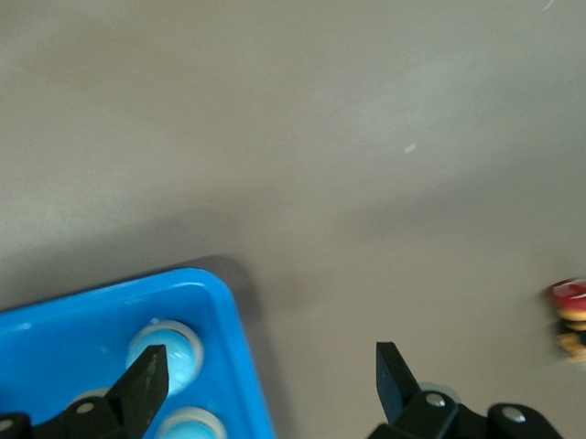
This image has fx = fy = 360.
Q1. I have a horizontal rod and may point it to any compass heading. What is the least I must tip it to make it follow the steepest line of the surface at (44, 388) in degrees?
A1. 1

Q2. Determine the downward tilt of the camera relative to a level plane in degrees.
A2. 81

